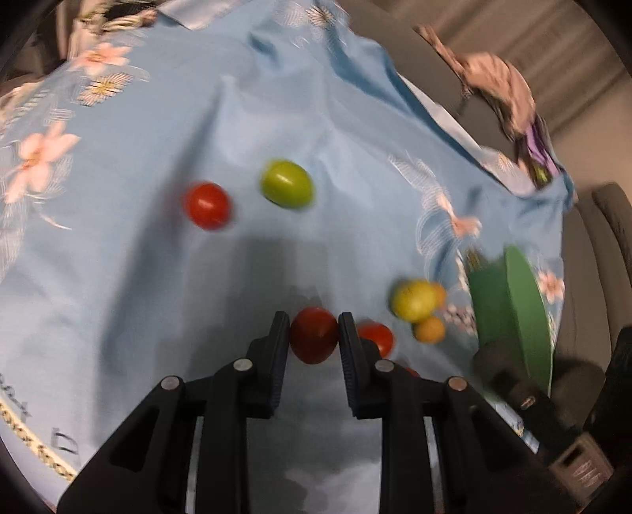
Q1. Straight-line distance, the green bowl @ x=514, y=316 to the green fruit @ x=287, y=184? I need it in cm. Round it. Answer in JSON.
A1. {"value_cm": 22}

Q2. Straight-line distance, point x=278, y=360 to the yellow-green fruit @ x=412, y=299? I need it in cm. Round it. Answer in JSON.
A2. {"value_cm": 13}

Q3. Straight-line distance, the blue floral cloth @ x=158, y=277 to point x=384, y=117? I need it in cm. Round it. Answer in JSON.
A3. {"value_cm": 43}

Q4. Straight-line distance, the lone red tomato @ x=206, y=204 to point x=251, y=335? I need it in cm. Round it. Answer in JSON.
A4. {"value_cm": 8}

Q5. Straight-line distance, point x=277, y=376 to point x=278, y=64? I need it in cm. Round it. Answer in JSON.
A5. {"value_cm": 37}

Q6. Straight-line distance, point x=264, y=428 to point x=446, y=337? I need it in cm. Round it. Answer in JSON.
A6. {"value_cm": 18}

